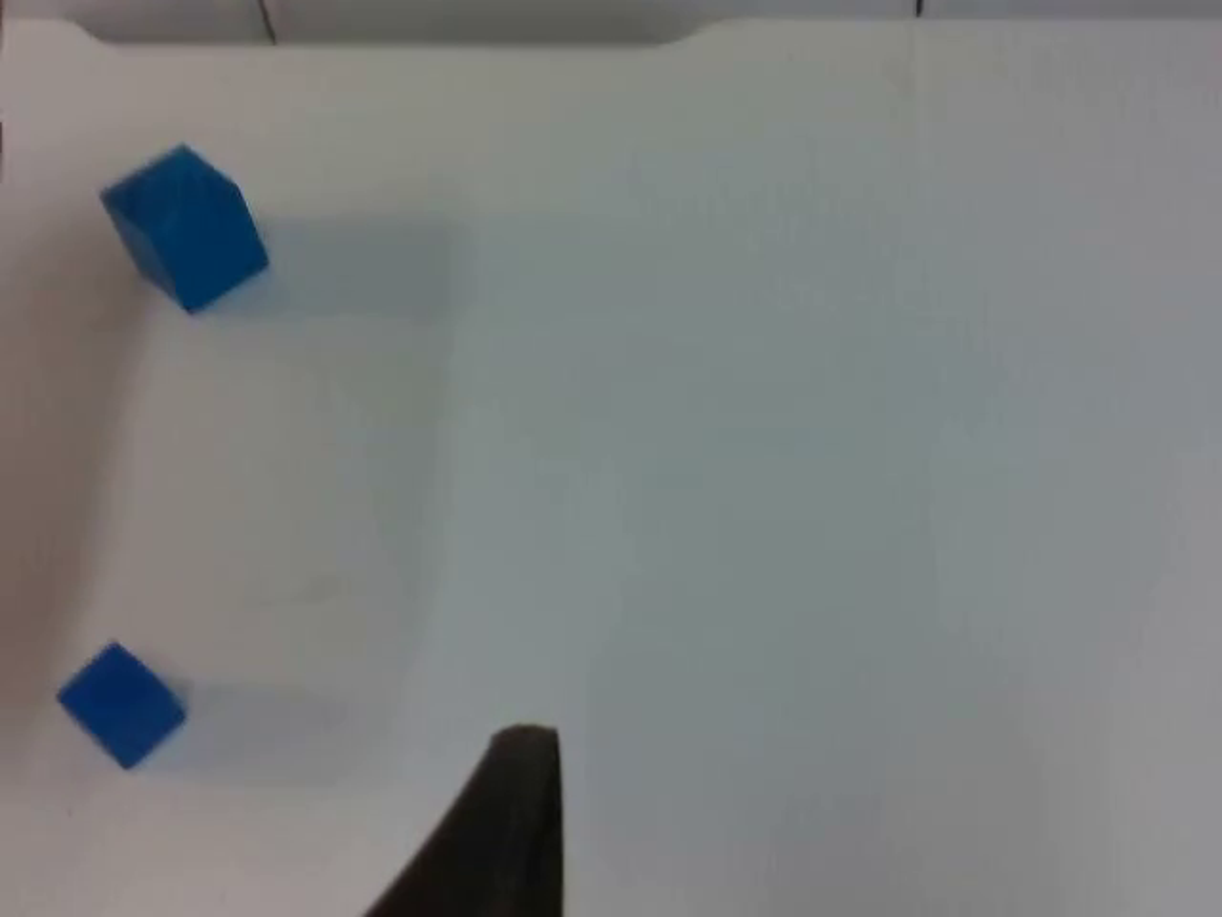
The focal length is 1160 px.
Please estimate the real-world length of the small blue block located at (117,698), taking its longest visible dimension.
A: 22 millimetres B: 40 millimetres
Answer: B
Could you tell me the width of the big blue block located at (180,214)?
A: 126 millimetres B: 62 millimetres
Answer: B
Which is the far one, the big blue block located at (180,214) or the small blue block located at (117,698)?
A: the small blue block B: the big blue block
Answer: B
